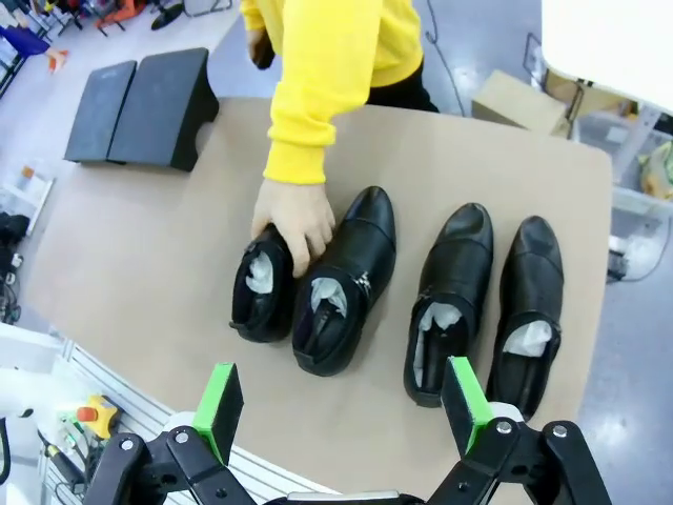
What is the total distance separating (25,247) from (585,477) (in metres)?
3.252

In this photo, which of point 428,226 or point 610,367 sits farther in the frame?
point 610,367

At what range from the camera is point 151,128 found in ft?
2.177

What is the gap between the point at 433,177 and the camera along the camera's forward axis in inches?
21.83

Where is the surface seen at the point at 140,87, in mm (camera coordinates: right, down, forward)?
(-424, -372, 692)

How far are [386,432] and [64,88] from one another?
4213 mm

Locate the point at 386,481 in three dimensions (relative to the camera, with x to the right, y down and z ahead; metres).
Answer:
(0.065, 0.291, 0.444)

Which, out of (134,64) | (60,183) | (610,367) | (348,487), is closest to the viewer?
(348,487)

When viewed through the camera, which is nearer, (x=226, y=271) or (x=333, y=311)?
(x=333, y=311)

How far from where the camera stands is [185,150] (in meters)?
0.666

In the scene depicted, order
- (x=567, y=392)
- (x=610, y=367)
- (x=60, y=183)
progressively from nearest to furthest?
1. (x=567, y=392)
2. (x=610, y=367)
3. (x=60, y=183)

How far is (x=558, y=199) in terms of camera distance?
19.34 inches

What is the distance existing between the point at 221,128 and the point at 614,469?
5.398 feet

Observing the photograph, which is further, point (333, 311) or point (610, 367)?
point (610, 367)

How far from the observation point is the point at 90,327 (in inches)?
25.92

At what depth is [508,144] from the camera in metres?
0.537

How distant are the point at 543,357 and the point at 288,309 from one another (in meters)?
0.331

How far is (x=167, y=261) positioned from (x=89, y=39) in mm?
4338

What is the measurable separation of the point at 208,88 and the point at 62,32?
5611 mm

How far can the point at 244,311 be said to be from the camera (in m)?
0.488

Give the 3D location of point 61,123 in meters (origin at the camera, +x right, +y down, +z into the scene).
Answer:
(-2.457, -1.219, 2.626)

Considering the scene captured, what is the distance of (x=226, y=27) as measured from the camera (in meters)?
2.324

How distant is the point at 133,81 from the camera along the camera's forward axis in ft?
2.309
